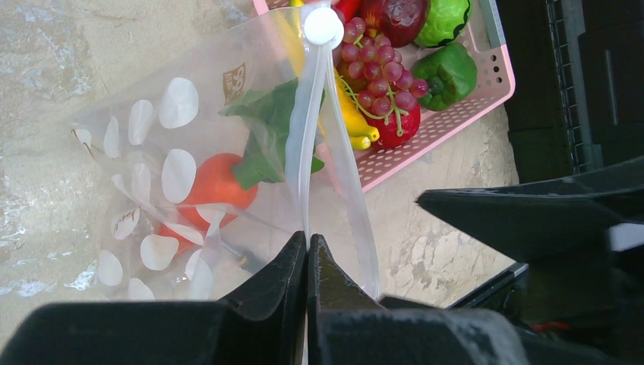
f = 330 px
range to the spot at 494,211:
172 millimetres.
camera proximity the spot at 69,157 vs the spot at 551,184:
The spot at 551,184.
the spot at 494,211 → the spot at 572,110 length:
383 millimetres.
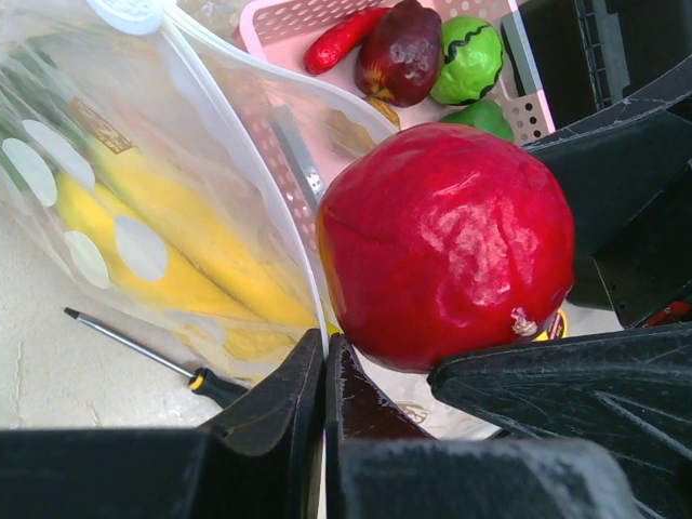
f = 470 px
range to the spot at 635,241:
175 millimetres.
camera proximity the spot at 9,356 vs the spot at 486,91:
The spot at 9,356.
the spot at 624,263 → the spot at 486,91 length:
324 millimetres.
